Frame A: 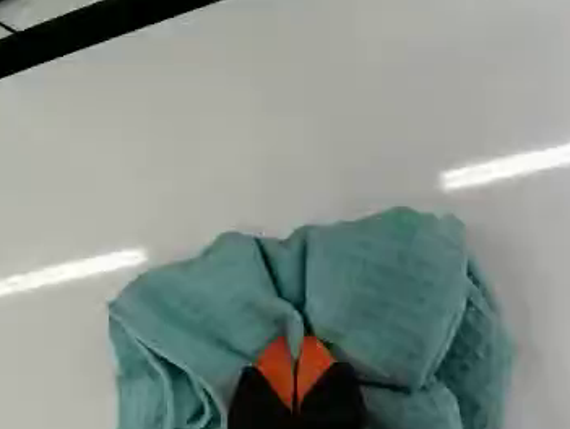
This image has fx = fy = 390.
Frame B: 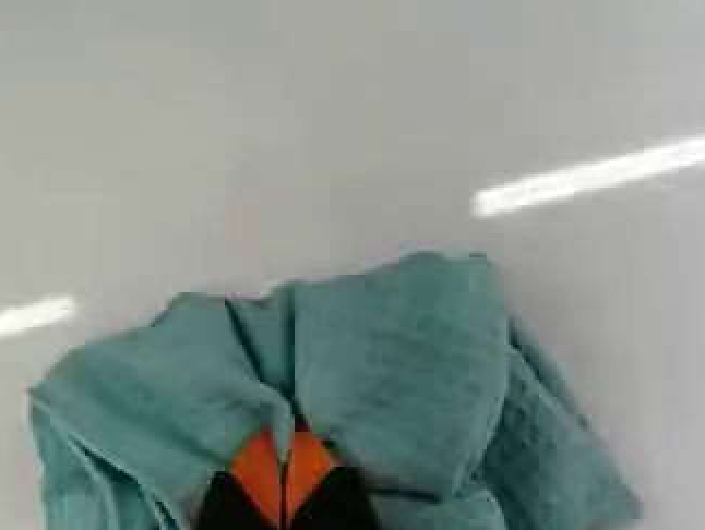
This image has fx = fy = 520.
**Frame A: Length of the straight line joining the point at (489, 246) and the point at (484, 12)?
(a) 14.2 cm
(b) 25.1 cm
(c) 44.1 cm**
a

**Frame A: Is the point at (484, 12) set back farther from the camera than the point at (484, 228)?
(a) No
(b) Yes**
b

